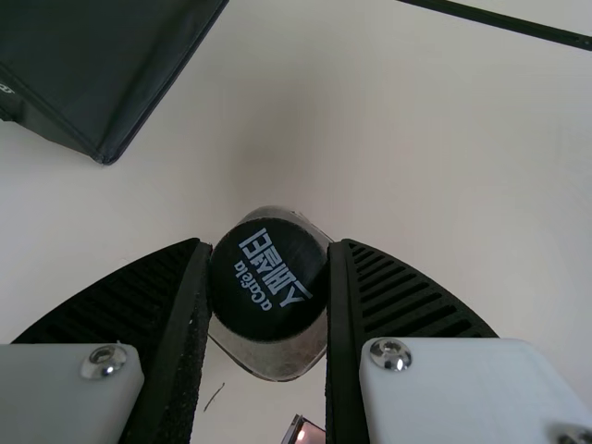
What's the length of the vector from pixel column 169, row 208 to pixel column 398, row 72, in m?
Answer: 0.237 meters
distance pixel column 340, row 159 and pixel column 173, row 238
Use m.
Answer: 0.152 meters
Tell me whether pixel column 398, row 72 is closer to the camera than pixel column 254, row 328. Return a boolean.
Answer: False
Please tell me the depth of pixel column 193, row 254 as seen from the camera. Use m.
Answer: 0.114 meters
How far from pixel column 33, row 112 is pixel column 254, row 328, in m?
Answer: 0.284 meters
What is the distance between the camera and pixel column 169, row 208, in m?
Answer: 0.301 meters
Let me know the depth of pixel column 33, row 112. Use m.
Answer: 0.283 meters
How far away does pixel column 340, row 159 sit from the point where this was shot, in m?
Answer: 0.304 meters
